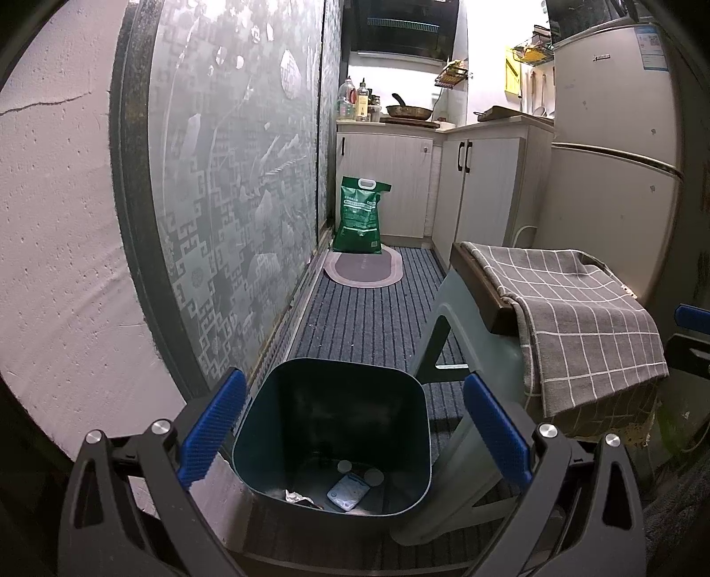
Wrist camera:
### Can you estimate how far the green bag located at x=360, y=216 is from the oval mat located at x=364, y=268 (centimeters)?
30.7 centimeters

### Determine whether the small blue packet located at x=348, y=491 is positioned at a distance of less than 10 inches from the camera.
no

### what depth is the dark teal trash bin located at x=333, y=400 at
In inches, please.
16.6 inches

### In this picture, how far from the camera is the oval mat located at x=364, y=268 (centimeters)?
133.5 centimeters

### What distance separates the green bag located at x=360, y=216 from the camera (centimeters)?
142.9 centimeters

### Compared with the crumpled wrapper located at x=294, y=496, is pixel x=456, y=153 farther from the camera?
yes

